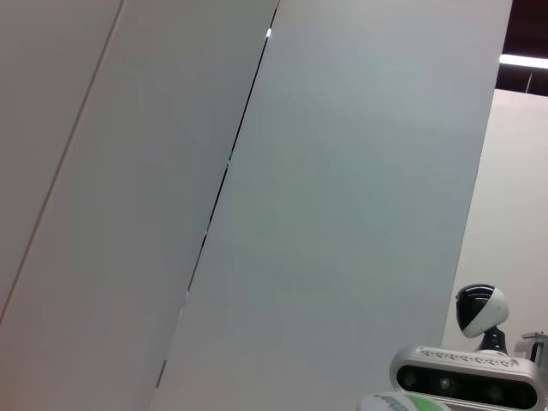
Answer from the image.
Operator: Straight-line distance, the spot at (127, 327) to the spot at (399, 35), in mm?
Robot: 636 millimeters
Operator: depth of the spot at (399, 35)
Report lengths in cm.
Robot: 88.5 centimeters
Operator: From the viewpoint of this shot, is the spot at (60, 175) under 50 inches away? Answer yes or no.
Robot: yes
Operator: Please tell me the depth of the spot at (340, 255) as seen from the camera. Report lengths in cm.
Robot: 82.0 centimeters
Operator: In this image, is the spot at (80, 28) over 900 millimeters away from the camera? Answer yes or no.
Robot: no
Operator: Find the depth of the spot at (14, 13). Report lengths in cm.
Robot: 39.1 centimeters
